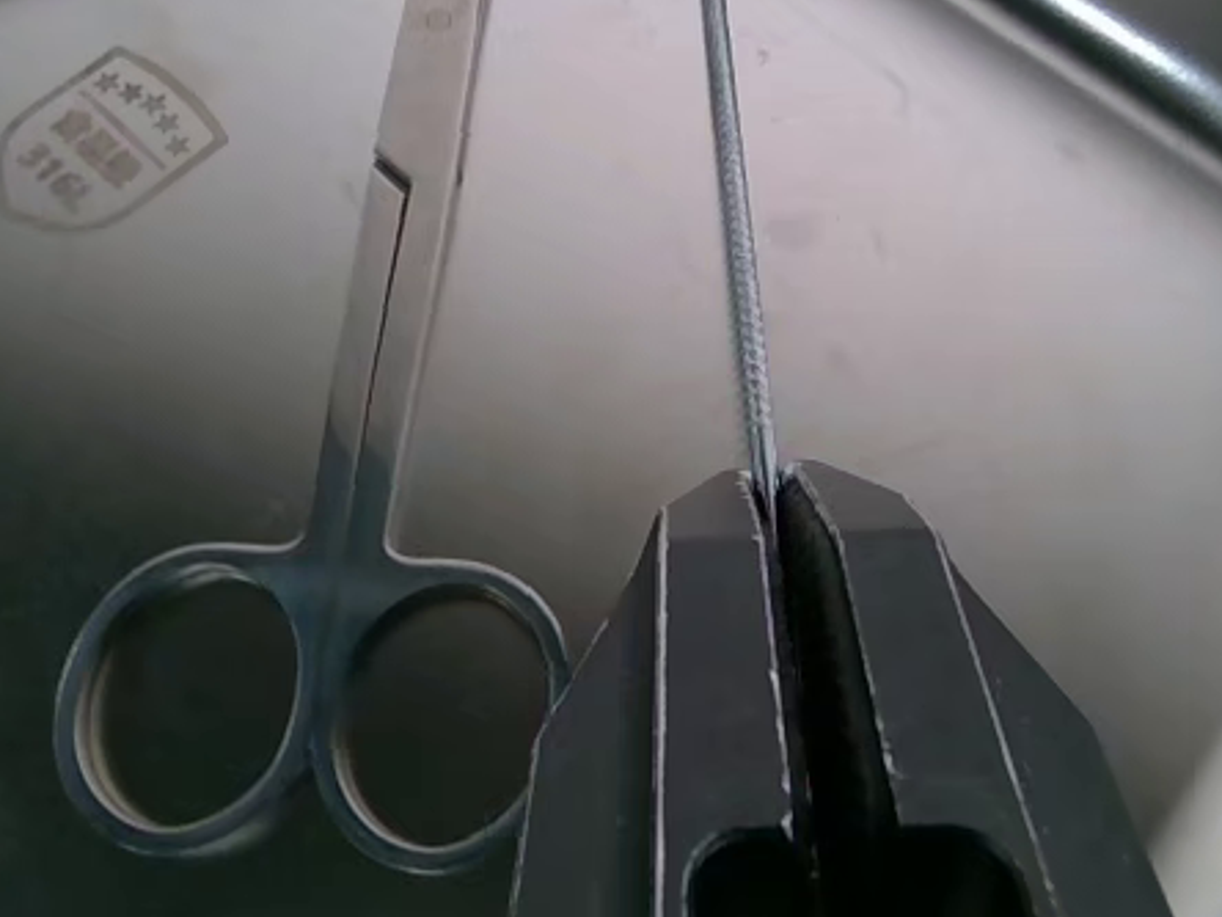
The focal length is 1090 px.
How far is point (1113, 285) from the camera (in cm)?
12.3
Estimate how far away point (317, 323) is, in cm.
11.5
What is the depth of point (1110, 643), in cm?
10.5
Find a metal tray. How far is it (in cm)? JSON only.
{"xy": [1140, 125], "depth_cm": 13.2}
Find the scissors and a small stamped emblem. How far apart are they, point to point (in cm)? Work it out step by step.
Scissors: pixel (339, 585), depth ~ 10.5 cm
Small stamped emblem: pixel (119, 130), depth ~ 12.8 cm
Offset across the image ~ 6.1 cm
Depth offset = 12.8 - 10.5 = 2.3 cm
Distance = sqrt(offset across the image**2 + depth offset**2) = sqrt(6.1**2 + 2.3**2) = 6.5 cm
